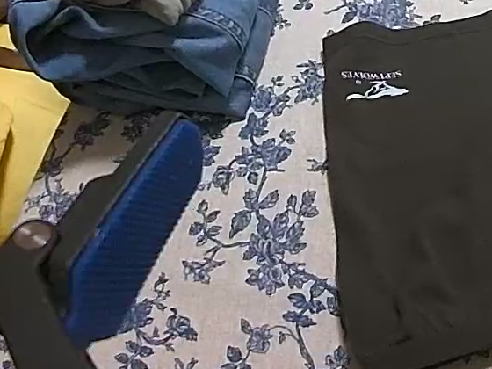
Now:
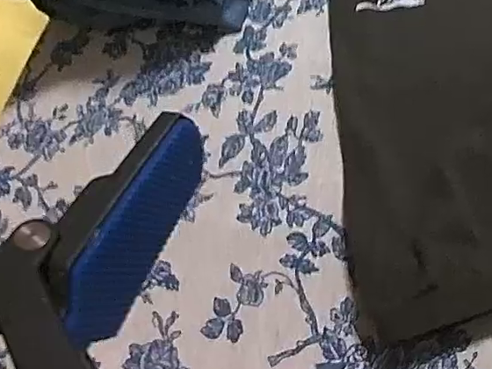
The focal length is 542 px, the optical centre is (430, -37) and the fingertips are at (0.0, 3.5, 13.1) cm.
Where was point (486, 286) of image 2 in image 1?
[457, 336]
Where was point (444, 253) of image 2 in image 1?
[420, 309]
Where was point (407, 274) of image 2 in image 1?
[388, 326]
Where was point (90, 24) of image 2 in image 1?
[108, 109]
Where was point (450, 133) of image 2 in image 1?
[427, 207]
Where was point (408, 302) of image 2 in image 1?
[389, 349]
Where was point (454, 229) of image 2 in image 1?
[430, 290]
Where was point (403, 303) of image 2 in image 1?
[385, 349]
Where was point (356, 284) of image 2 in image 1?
[347, 335]
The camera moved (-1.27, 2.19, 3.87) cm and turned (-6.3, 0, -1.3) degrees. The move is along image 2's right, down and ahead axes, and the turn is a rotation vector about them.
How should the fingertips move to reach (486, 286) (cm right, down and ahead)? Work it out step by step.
Same point in image 1: (457, 336)
Lens distortion: too large to triangulate
Depth ≈ 16.7 cm
Right of the camera ≈ 2.0 cm
Down from the camera ≈ 11.5 cm
From the fingertips = (right, down, depth) - fingertips = (2.0, 11.5, 16.7) - (0.0, 3.5, 13.1) = (2.0, 8.0, 3.6) cm
If I closed now, would that point be between the fingertips? no
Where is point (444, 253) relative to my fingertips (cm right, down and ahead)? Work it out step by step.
Same point in image 1: (420, 309)
Lens distortion: too large to triangulate
Depth ≈ 17.8 cm
Right of the camera ≈ 0.5 cm
Down from the camera ≈ 10.6 cm
From the fingertips = (right, down, depth) - fingertips = (0.5, 10.6, 17.8) - (0.0, 3.5, 13.1) = (0.5, 7.1, 4.7) cm
If I closed now, would that point be between the fingertips? no
